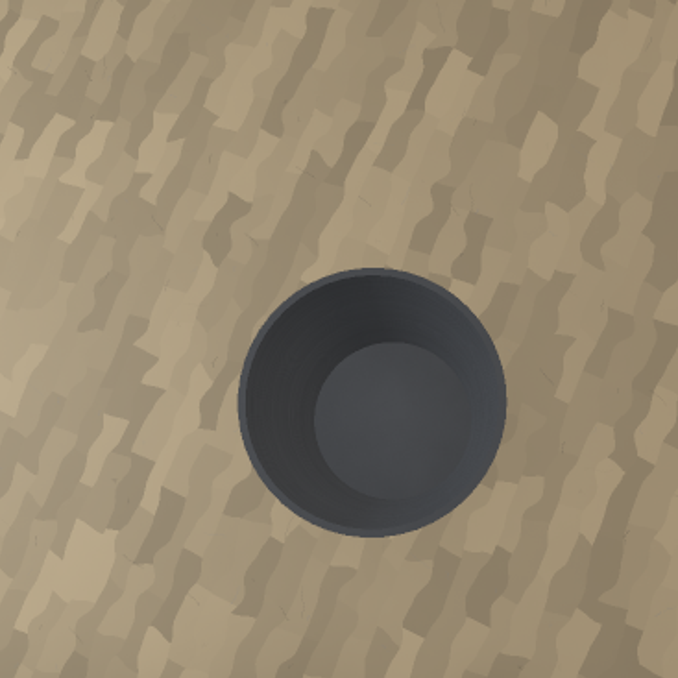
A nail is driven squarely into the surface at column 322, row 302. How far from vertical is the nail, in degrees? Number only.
87
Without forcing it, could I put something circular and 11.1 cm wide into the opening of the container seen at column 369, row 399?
No
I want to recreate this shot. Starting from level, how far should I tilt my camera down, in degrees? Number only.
77
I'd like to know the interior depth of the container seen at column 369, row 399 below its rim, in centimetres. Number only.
9.7
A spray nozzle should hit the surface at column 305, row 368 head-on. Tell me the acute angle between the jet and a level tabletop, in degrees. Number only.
3
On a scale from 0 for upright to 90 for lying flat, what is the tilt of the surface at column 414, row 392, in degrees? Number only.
90
